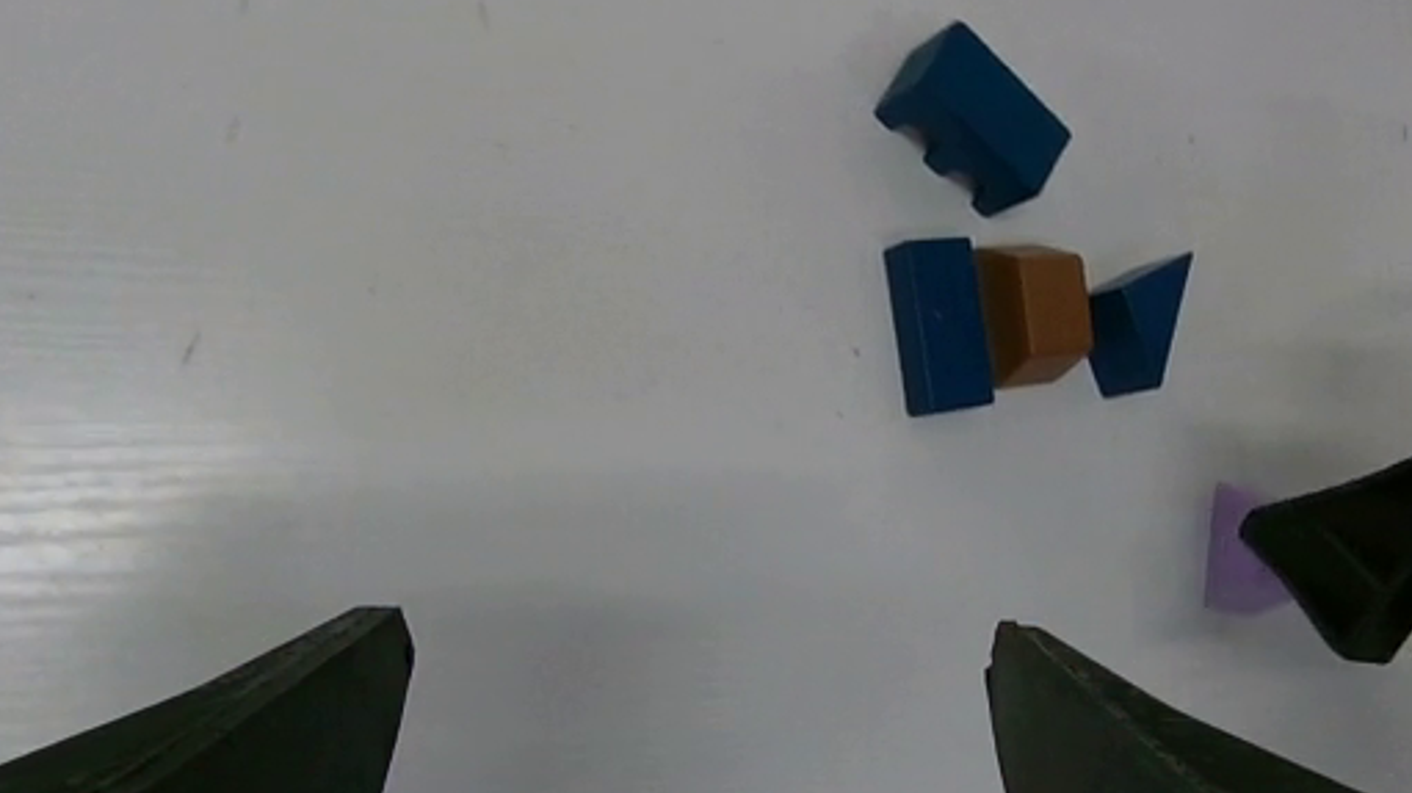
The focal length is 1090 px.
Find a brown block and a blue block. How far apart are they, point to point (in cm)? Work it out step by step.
Brown block: pixel (1032, 285), depth ≈ 37.7 cm
Blue block: pixel (976, 120), depth ≈ 36.2 cm
Offset in the image plane ≈ 5.7 cm
Depth offset = 37.7 - 36.2 = 1.5 cm
Straight-line distance = √(offset in the image plane² + depth offset²) = √(5.7² + 1.5²) = 5.9 cm
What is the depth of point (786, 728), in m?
0.357
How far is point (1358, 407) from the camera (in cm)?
48.9
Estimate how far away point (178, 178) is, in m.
0.282
